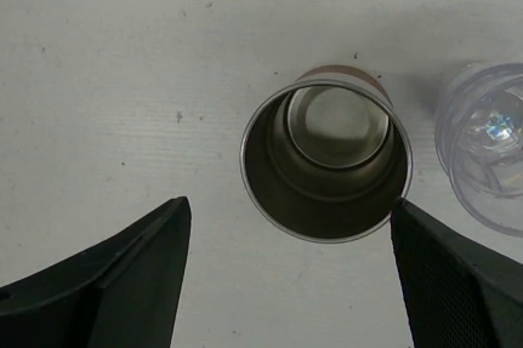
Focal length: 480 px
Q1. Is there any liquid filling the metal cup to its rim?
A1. No, the metal cup is not filled to its rim.

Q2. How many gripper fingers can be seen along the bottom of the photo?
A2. There are two gripper fingers.

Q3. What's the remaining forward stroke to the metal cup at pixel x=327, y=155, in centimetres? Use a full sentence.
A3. Projected onto the approach axis, the distance from the fingertips to the metal cup at pixel x=327, y=155 comes to 9.9 centimetres.

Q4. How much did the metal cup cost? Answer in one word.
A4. Unknown

